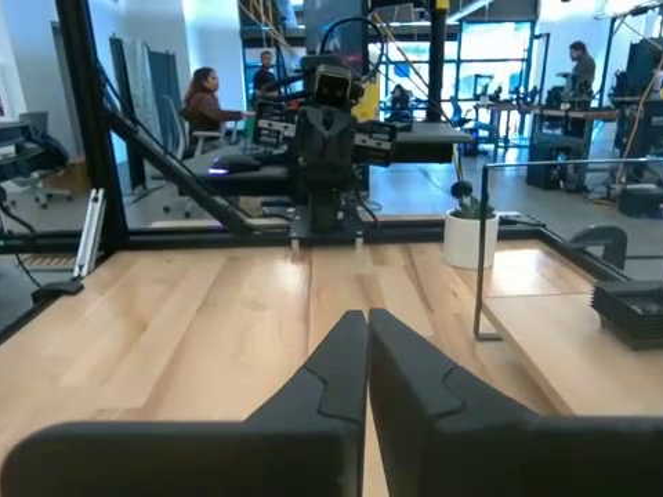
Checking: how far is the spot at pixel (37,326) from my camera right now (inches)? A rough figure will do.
20 in

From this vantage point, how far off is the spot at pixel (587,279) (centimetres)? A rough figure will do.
61 cm

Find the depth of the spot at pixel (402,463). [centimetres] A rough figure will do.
7 cm

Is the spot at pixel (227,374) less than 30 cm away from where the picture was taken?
No

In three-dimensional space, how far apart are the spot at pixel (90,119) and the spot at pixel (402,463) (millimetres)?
759 mm

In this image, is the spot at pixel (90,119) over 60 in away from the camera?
No

